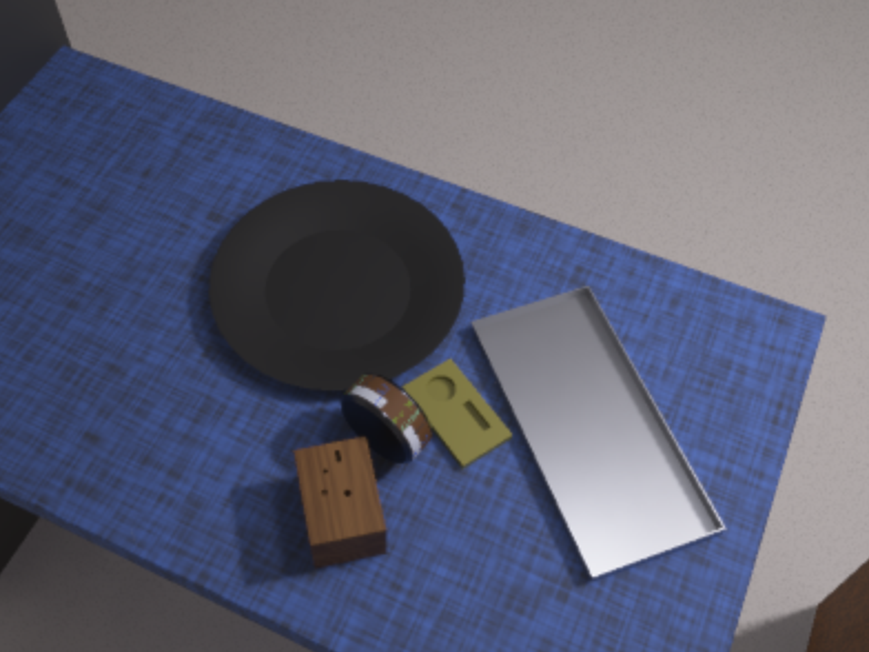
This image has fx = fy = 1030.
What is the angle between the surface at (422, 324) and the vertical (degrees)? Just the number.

71

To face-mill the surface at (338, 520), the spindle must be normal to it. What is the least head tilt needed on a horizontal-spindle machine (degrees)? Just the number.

90

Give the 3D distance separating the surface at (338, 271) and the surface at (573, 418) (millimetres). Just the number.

282

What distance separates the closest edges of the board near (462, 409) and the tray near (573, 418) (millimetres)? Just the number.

9

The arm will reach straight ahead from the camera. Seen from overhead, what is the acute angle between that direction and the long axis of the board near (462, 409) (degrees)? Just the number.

38

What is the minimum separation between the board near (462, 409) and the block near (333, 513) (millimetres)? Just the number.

69

